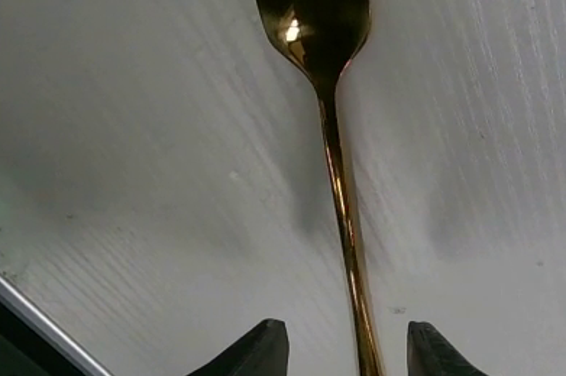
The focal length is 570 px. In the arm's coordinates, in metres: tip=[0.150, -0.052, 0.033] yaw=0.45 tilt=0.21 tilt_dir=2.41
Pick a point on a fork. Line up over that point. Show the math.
Fork: pixel (313, 0)
Going straight down, the gripper lands at: (350, 277)
Offset right in the image ≈ -0.005 m
Offset up in the image ≈ 0.077 m
Image right, in the arm's axes = (cos(yaw), sin(yaw)) = (cos(0.45), sin(0.45)) = (0.900, 0.435)
Image up, in the arm's axes = (-sin(yaw), cos(yaw)) = (-0.435, 0.900)
Move = offset right × image right + offset up × image up = -0.005 × (0.900, 0.435) + 0.077 × (-0.435, 0.900) = (-0.038, 0.067) m
Target = tip + move = (0.150, -0.052) + (-0.038, 0.067) = (0.112, 0.015) m
Distance to move = √((-0.038)² + 0.067²) = 0.077 m
Lined up before moving (within 0.02 m)? 0.077 ≥ 0.02, so no
